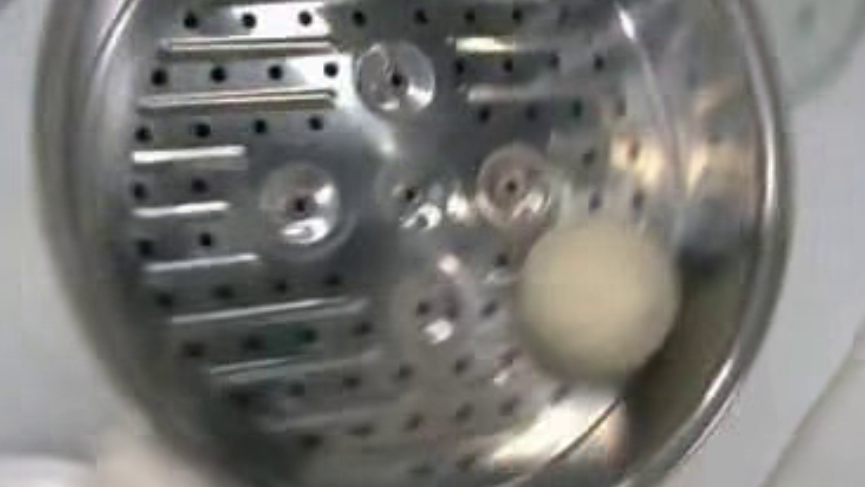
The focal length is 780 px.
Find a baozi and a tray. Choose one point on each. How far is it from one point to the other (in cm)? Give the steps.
Baozi: at (594, 294), depth ≈ 34.6 cm
Tray: at (355, 190), depth ≈ 35.2 cm
Gap in the image plane ≈ 11.6 cm
Depth gap = 35.2 - 34.6 = 0.6 cm
Straight-line distance = sqrt(gap in the image plane^2 + depth gap^2) = sqrt(11.6^2 + 0.6^2) = 11.6 cm
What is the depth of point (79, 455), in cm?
45.6
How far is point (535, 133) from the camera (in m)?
0.37
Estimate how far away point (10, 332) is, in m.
0.45
